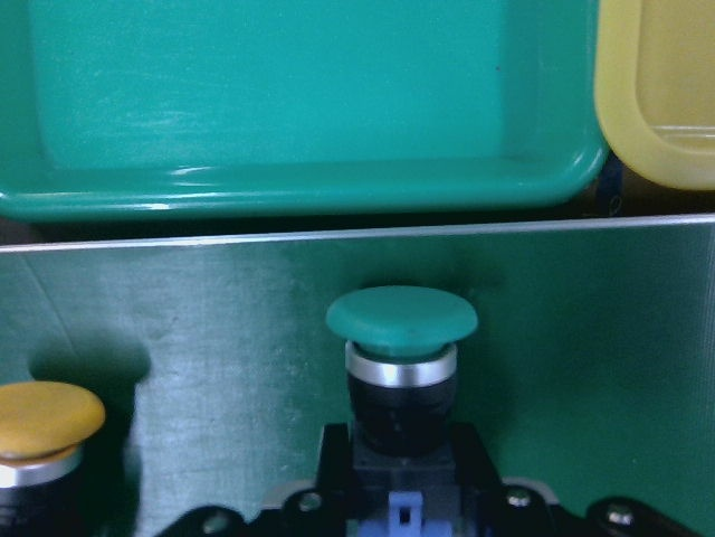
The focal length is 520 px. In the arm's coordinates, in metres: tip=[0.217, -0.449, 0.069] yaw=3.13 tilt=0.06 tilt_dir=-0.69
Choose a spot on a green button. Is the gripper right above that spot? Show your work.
Green button: pixel (396, 321)
Going straight down, the gripper lands at: (398, 455)
Offset right in the image ≈ -0.001 m
Offset up in the image ≈ 0.046 m
Image right, in the arm's axes = (cos(yaw), sin(yaw)) = (cos(3.13), sin(3.13)) = (-1.000, 0.012)
Image up, in the arm's axes = (-sin(yaw), cos(yaw)) = (-0.012, -1.000)
Move = offset right × image right + offset up × image up = -0.001 × (-1.000, 0.012) + 0.046 × (-0.012, -1.000) = (0.000, -0.046) m
Goal = tip + move = (0.217, -0.449) + (0.000, -0.046) = (0.217, -0.495) m
Length of the move = √(0.000² + (-0.046)²) = 0.046 m
Lined up (within 0.02 m)? 0.046 ≥ 0.02, so no
